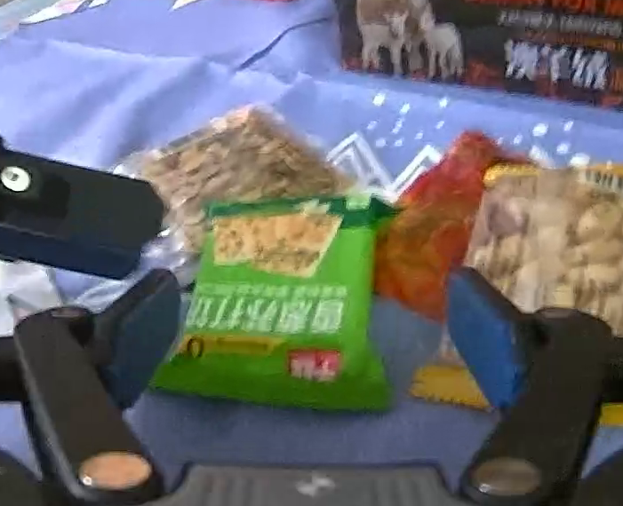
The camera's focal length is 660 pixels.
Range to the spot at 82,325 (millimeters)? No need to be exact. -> 93
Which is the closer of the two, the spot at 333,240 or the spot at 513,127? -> spot at 333,240
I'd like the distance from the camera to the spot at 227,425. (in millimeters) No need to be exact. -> 184
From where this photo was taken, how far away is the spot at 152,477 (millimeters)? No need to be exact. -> 61
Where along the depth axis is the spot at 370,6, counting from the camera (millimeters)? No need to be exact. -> 318
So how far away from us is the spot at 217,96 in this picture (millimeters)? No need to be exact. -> 349
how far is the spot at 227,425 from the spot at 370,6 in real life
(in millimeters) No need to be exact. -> 226
